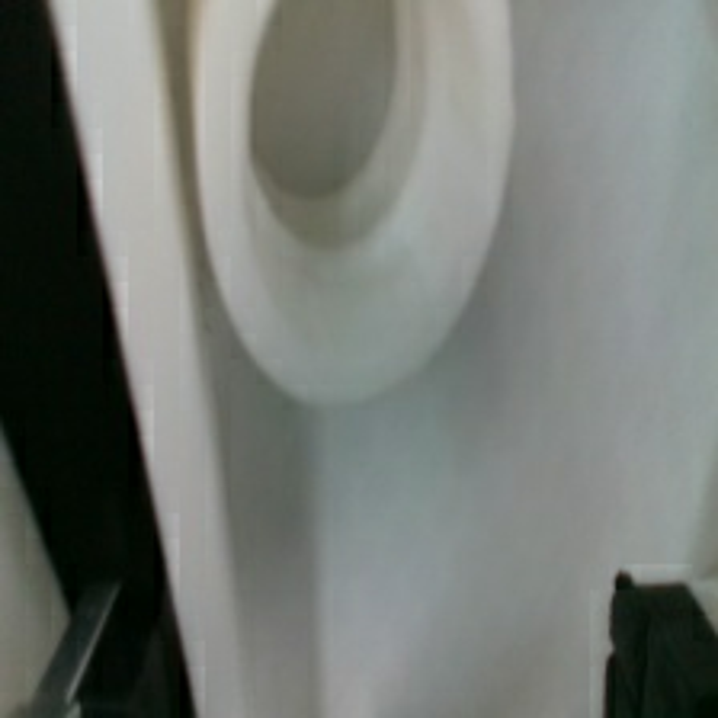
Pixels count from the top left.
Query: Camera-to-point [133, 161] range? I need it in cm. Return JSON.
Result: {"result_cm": 7.3}
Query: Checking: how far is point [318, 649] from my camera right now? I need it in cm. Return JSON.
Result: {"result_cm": 11.5}
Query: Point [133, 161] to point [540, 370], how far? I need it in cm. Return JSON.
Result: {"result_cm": 8.2}
